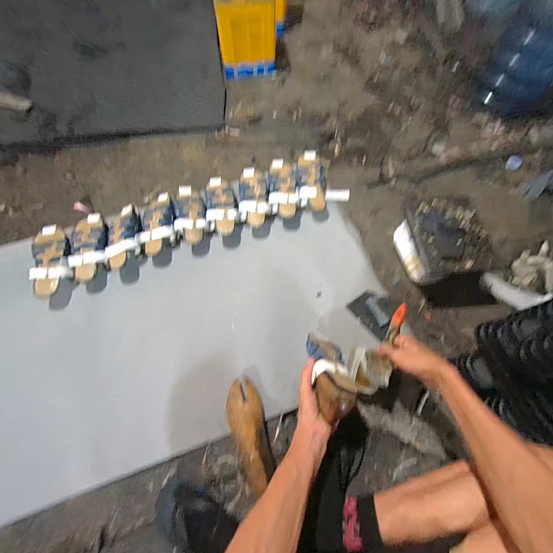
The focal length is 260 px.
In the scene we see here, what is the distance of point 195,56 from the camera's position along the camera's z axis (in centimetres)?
121.9

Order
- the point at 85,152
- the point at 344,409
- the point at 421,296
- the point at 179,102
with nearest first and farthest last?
1. the point at 344,409
2. the point at 421,296
3. the point at 85,152
4. the point at 179,102

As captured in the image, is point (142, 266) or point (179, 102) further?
point (179, 102)

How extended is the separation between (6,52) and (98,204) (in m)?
0.665

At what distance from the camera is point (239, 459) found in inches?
22.25

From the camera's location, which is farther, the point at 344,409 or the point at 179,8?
the point at 179,8

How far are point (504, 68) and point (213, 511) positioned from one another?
1675 mm

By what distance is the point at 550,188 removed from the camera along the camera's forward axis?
0.869m

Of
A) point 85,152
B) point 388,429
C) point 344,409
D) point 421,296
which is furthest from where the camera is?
point 85,152

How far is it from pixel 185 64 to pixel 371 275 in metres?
1.296

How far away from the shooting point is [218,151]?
3.315 feet

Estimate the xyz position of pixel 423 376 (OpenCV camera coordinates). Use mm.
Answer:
(267, 181, 478)

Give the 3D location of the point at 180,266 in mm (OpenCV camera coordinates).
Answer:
(-296, -31, 814)

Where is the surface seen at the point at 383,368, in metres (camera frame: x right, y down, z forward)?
(0.227, 0.195, 0.559)

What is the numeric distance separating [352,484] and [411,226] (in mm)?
625

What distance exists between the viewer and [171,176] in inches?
38.09

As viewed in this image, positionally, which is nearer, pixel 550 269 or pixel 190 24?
pixel 550 269

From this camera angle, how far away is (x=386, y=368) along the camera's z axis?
55.2 centimetres

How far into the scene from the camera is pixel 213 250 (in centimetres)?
82.7

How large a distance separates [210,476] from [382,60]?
1.705 metres

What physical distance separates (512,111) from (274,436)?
1420 millimetres

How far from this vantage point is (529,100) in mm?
983

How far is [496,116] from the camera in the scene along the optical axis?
1045 mm
